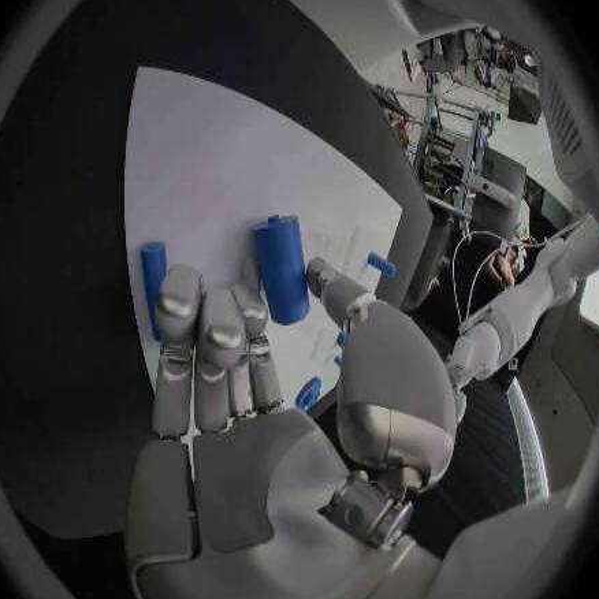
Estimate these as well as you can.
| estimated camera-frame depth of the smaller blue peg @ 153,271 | 3.0 inches |
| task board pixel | 208,170 |
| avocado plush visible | 0 |
